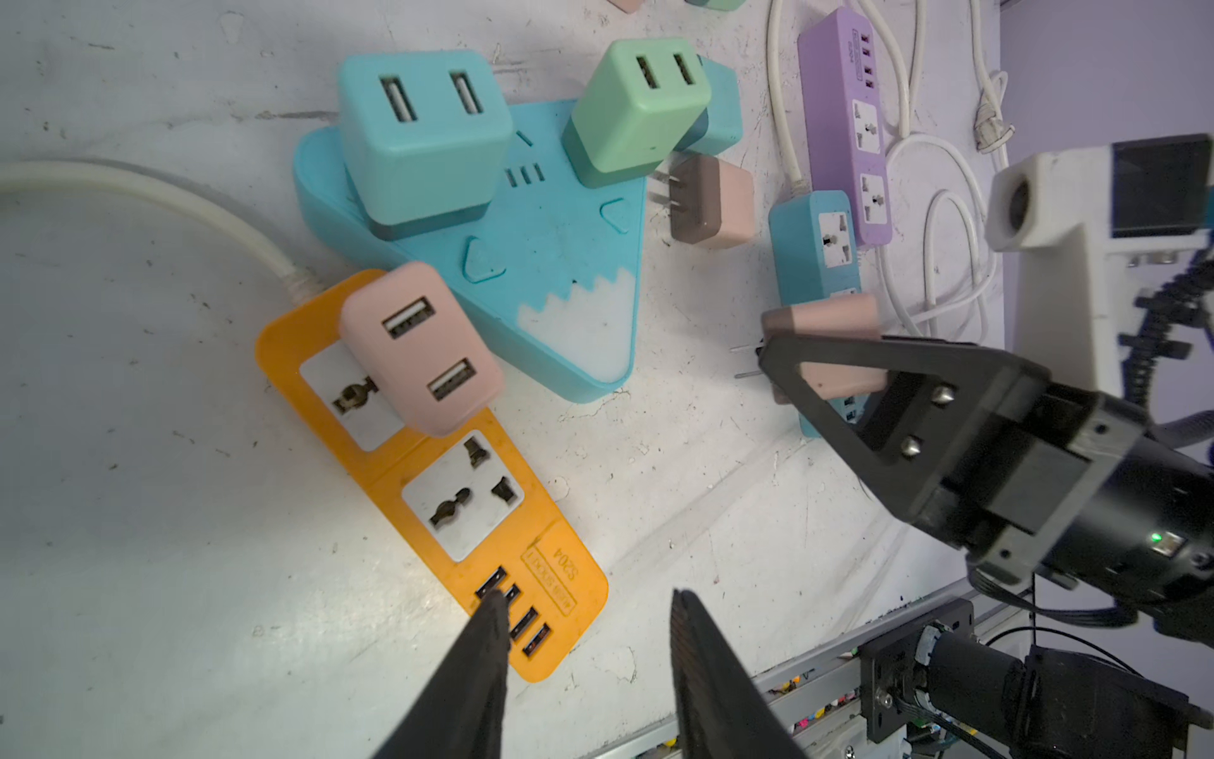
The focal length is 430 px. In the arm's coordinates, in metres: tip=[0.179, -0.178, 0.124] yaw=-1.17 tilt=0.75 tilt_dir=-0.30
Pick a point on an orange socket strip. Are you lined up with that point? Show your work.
Orange socket strip: at (533, 560)
Where the gripper would land if it went straight down: (486, 532)
Error right in the picture ≈ 0.020 m
Error up in the picture ≈ -0.013 m
Picture right, in the arm's axes = (cos(yaw), sin(yaw)) = (cos(-1.17), sin(-1.17)) = (0.390, -0.921)
Picture up, in the arm's axes = (-sin(yaw), cos(yaw)) = (0.921, 0.390)
Move = error right · picture right + error up · picture up = 0.020 · (0.390, -0.921) + (-0.013) · (0.921, 0.390) = (-0.004, -0.023) m
Goal = tip + move = (0.179, -0.178) + (-0.004, -0.023) = (0.175, -0.201) m
Distance to move = √((-0.004)² + (-0.023)²) = 0.023 m
Lined up (within 0.02 m)? 0.023 ≥ 0.02, so no
